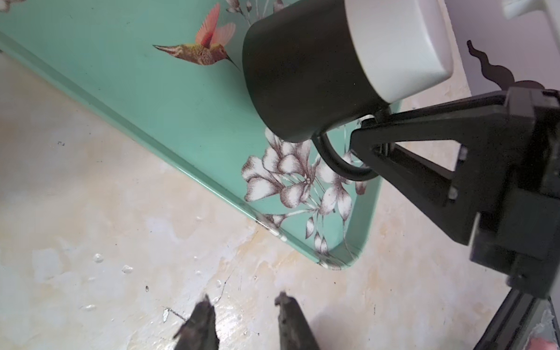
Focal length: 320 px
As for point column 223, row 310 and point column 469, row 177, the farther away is point column 223, row 310.
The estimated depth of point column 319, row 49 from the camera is 17.3 cm.
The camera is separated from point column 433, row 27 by 16.3 cm.
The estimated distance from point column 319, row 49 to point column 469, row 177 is 9.7 cm.
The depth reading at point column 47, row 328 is 16.7 cm.
